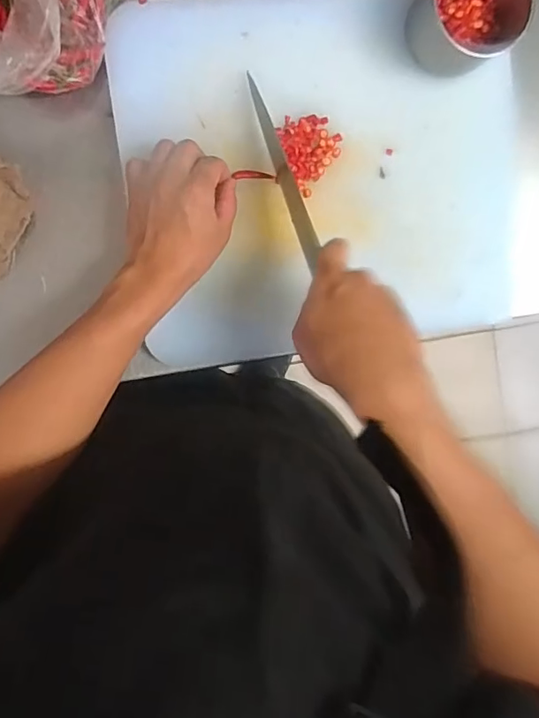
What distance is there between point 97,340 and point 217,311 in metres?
0.150

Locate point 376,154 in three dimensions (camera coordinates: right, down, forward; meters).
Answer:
(0.105, -0.203, 0.506)

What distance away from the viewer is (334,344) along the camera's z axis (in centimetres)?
37.5

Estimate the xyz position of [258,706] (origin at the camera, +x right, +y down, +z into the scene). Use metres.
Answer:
(-0.004, 0.115, 0.187)

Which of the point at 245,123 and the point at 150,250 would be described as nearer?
the point at 150,250

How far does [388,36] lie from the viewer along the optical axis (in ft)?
1.580

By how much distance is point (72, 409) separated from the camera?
377 mm

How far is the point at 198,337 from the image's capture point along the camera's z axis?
518 mm

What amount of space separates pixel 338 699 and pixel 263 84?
470mm

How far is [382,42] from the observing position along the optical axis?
481mm

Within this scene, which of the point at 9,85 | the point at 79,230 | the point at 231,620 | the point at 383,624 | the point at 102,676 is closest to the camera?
the point at 102,676

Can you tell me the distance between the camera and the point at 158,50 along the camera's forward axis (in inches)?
17.71

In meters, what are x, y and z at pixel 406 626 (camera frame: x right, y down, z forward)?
(0.058, 0.113, 0.241)

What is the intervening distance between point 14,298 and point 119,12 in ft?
0.933

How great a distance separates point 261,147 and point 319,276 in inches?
6.45

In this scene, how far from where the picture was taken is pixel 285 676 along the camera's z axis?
198mm

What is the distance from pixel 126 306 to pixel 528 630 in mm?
339

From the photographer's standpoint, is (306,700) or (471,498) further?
(471,498)

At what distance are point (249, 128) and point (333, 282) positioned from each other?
193 mm

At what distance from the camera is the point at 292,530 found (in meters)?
0.282

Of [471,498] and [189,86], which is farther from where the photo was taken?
[189,86]

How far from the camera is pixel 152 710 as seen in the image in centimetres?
17.7

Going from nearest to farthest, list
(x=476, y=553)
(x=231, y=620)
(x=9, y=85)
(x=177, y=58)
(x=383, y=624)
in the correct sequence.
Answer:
(x=231, y=620) → (x=383, y=624) → (x=476, y=553) → (x=9, y=85) → (x=177, y=58)
